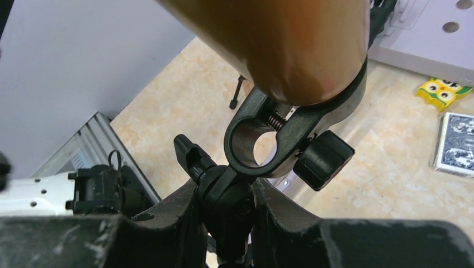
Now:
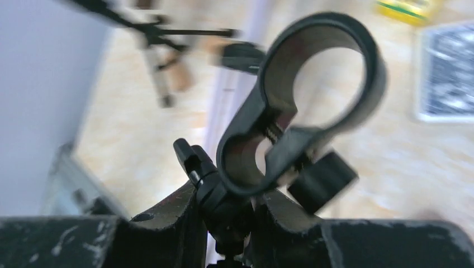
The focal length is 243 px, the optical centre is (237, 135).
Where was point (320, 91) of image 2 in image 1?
[366, 132]
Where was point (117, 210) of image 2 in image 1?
[143, 181]
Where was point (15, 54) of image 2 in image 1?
[116, 25]
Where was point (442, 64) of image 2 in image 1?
[456, 135]
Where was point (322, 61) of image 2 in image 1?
[372, 112]
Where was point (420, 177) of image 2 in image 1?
[430, 206]
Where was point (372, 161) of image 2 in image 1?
[397, 188]
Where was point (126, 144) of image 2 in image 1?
[176, 127]
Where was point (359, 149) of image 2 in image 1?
[388, 178]
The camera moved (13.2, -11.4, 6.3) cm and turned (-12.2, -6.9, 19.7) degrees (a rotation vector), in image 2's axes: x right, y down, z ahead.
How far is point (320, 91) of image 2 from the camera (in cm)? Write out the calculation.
Match in image 1: (366, 132)
Lens distortion: small
Corrected for the turn = (366, 132) rotated by (12.2, 6.9, -19.7) degrees = (394, 23)
Parallax in x = 394 − 320 = 74 px
Pixels from centre = 394 − 237 = 157 px
Depth = (focal length × move right − pixels from centre × move ahead) / parallax = (243 × 13.2 − 157 × 6.3) / 74 = (3207.6 − 989.1) / 74 = 2218.5 / 74 = 30.0 cm
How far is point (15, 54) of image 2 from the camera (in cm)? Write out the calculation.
Match in image 1: (116, 25)
Lens distortion: small
Corrected for the turn = (116, 25) rotated by (12.2, 6.9, -19.7) degrees = (100, 13)
Parallax in x = 100 − 15 = 85 px
Pixels from centre = 100 − 237 = -137 px
Depth = (focal length × move right − pixels from centre × move ahead) / parallax = (243 × 13.2 − (-137) × 6.3) / 85 = (3207.6 − (-863.1)) / 85 = 4070.7 / 85 = 47.9 cm
